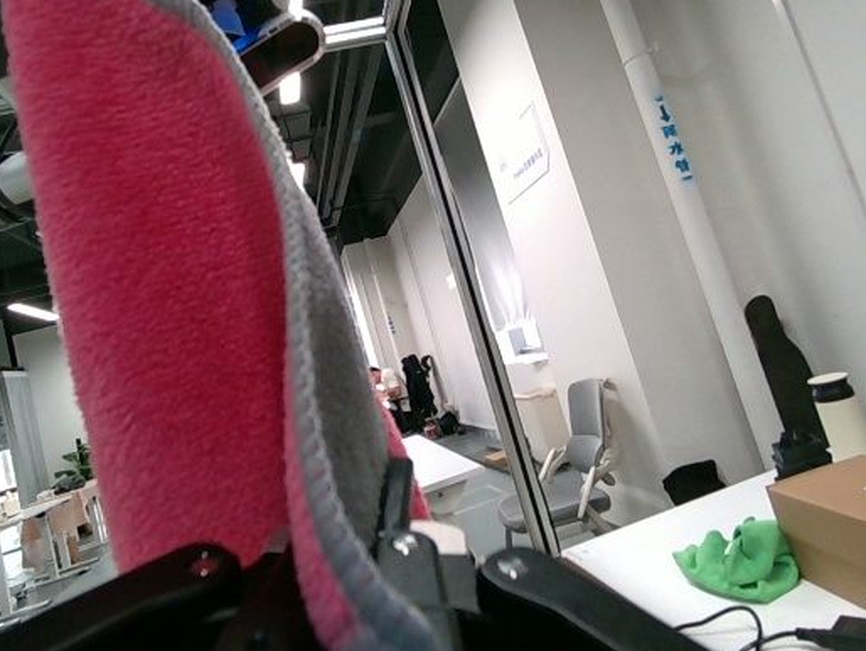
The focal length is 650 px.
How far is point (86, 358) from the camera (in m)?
0.143
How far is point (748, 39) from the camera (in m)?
2.495
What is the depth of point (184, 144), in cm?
14.9
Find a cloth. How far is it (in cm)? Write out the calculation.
Position in the image: (752, 569)
Endpoints: (700, 586), (788, 542)
Size in the image = √((788 − 700)² + (586 − 542)²) = 98 px
Physical size ≈ 14.1 cm
Distance from the camera = focal length × physical size ÷ size in the image = 650 × 14.1 ÷ 98 = 93.5 cm
